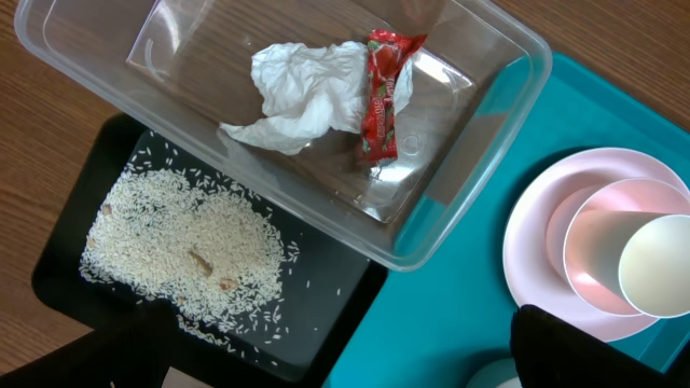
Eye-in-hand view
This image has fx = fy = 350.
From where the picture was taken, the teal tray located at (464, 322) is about 352mm away.
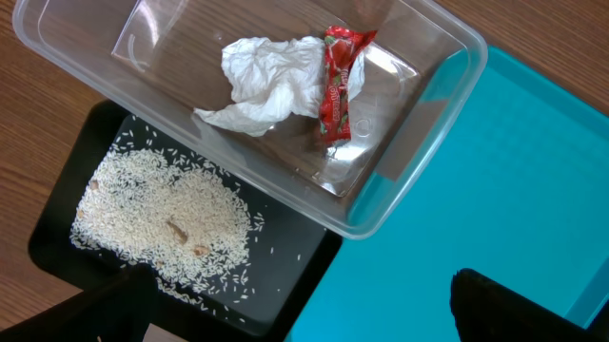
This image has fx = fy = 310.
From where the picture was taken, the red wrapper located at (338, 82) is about 267mm away.
